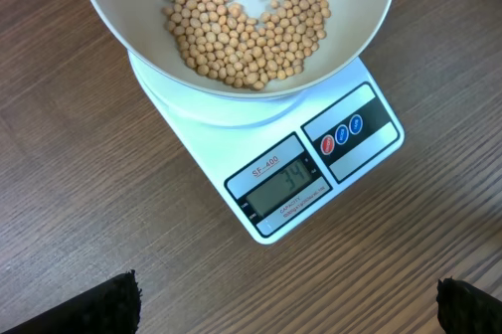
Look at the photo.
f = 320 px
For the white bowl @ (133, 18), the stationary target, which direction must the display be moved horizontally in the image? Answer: left
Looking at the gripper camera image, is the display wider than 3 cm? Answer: no
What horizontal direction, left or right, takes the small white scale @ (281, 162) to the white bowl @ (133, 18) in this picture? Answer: left
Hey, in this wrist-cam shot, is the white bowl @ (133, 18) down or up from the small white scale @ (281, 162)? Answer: up
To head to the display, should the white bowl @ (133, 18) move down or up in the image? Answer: down
